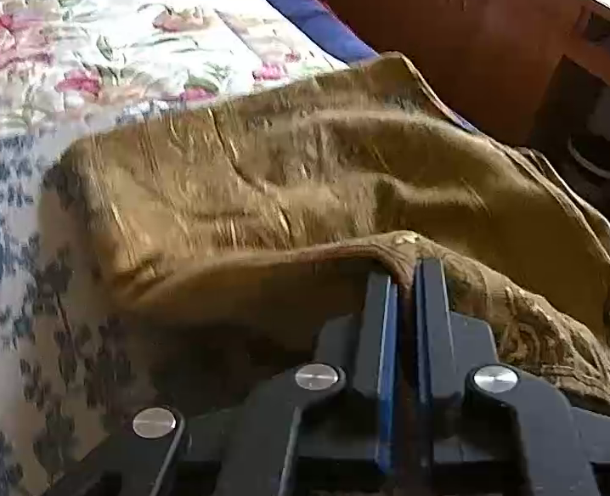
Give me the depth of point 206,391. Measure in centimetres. 25.4
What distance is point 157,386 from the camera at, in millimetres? 250
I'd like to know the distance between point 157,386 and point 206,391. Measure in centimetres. 2.5
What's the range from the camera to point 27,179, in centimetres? 33.5
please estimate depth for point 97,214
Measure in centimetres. 29.7
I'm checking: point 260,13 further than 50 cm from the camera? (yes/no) yes
